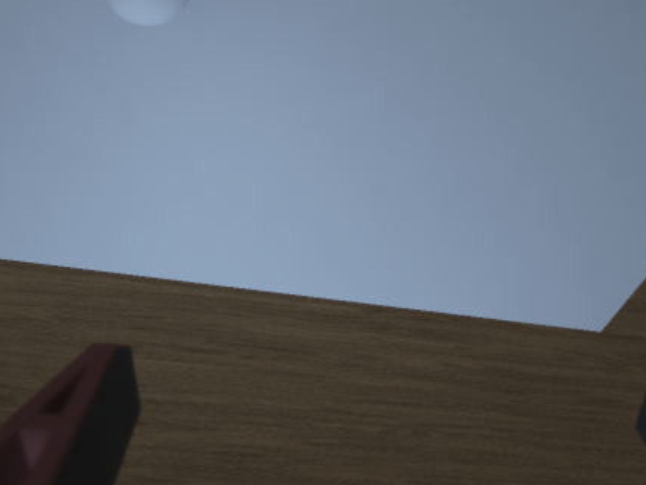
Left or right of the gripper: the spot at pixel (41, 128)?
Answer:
left
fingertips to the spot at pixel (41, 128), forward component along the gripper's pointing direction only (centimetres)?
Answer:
25.4
